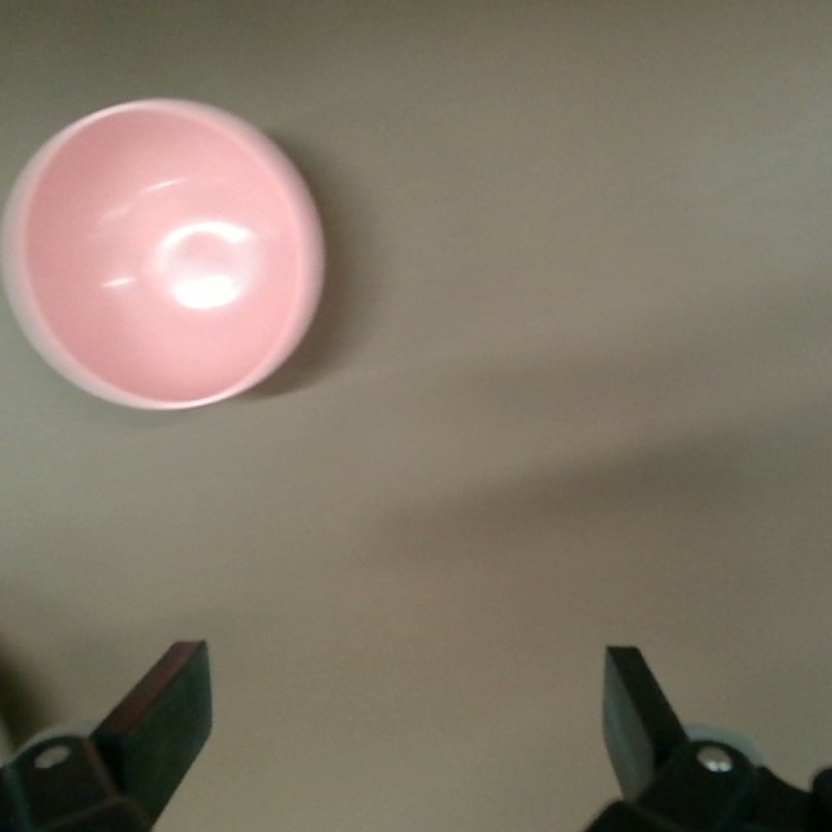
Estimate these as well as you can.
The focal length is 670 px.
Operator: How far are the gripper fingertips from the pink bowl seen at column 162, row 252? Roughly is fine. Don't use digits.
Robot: Two hundred sixty-eight millimetres.
